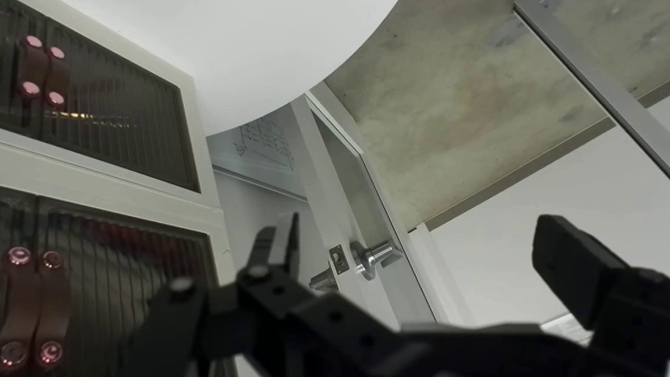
is the camera less than 0.2 m away from pixel (7,238)
=> nope
Next: depth of pixel (396,124) minus depth of pixel (287,97). Give it in m.
=> about 1.49 m
Camera distance of pixel (444,285) (m)?
=> about 3.28 m
Need the farther of pixel (669,218) and pixel (238,178) from the camera.
=> pixel (669,218)
please estimate depth for pixel (565,98)
Give it in m.
=> about 2.71 m
Roughly how far is pixel (7,238) from pixel (669,218) in the actual scene (m)?
=> about 3.46 m
